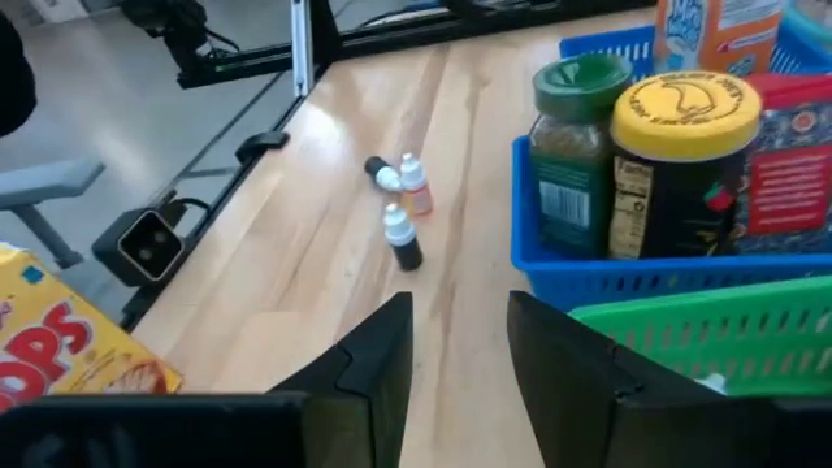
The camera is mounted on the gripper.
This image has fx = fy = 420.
If the camera image were flipped horizontally, on which side of the white cap near [399, 232] would the green-lidded jar near [581, 83] appear, right or left?
left

Sweeping across the image from its right edge, which of the green-lidded jar near [581, 83] or the white cap near [399, 232] would the gripper draw level with first?
the green-lidded jar

Trimming one side off the image so that the cereal box near [715, 33] stays in, which side goes, the right or left?
left

